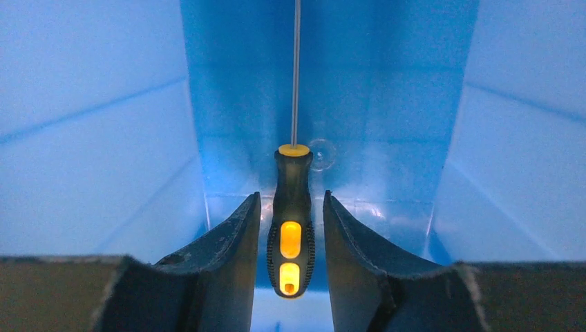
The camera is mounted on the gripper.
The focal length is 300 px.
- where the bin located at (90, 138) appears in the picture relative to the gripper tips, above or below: above
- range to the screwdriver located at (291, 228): 147 mm
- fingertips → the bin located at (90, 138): 89 mm
